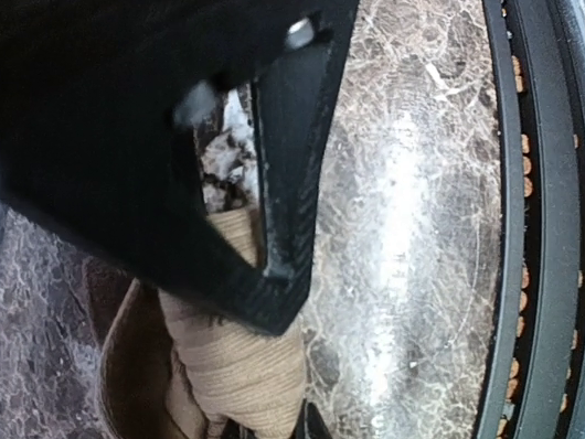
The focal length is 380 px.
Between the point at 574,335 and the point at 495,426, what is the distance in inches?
1.86

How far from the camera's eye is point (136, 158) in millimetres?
32

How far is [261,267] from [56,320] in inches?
3.23

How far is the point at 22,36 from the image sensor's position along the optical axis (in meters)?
0.019

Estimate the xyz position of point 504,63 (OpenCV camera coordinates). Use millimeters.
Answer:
(87, -63, 129)

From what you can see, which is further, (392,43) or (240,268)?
(392,43)

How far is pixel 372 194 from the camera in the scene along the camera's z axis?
11.8 cm

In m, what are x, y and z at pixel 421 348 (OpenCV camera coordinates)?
(0.041, 0.040, 0.111)

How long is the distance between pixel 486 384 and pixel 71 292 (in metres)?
0.143

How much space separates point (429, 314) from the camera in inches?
4.44

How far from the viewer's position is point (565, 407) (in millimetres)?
110

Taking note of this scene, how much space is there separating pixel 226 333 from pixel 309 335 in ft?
0.127

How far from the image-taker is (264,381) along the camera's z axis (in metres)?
0.079

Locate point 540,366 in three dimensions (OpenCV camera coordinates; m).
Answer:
(0.090, 0.053, 0.110)

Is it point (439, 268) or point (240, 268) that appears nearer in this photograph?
point (240, 268)

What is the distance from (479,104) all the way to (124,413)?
0.157 meters

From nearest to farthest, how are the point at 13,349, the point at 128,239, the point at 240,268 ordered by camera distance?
the point at 128,239, the point at 240,268, the point at 13,349

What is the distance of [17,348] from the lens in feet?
0.343

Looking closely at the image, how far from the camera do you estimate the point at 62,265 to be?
0.362 ft

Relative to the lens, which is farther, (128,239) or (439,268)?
(439,268)

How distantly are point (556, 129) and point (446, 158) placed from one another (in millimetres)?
57

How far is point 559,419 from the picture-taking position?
109 millimetres

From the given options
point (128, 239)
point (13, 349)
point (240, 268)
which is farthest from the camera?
point (13, 349)
